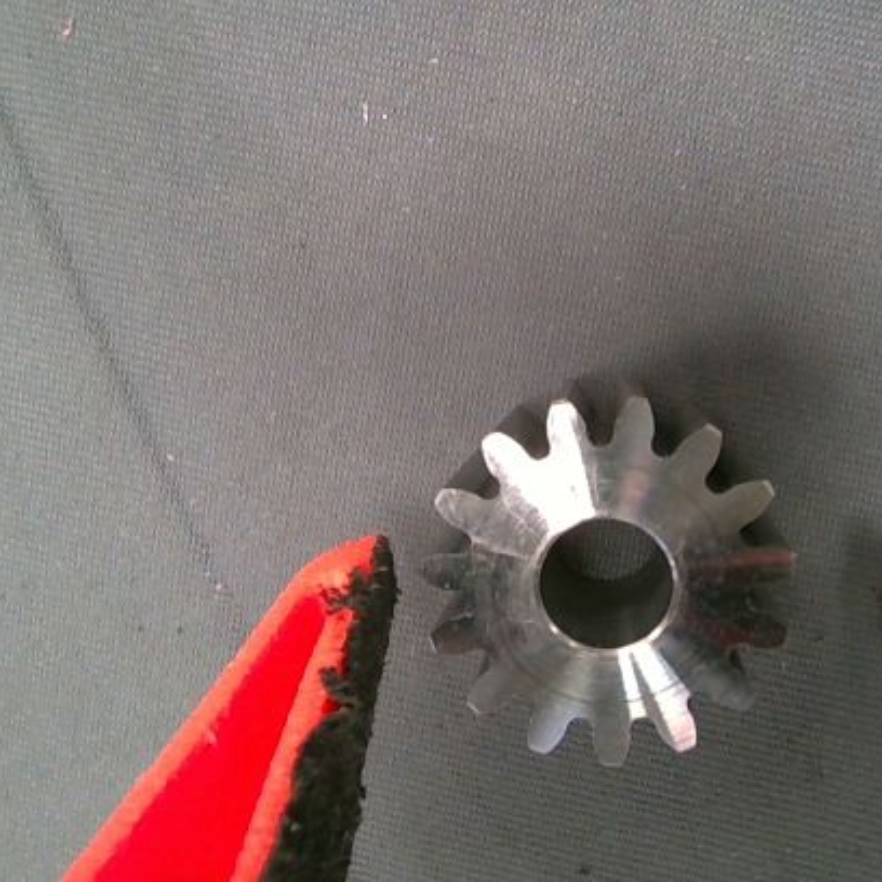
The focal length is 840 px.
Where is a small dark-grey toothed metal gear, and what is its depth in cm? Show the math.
Location: (612, 653)
Edges: (456, 590), (786, 571)
Size in pixels = √((786 - 456)² + (590 - 571)²) = 331 px
Physical size ≈ 4.0 cm
Distance from the camera = focal length × physical size / size in pixels = 840 × 4.0 / 331 = 10.2 cm
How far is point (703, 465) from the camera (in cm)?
10.2
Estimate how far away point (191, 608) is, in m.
0.123
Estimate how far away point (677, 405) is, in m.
0.114
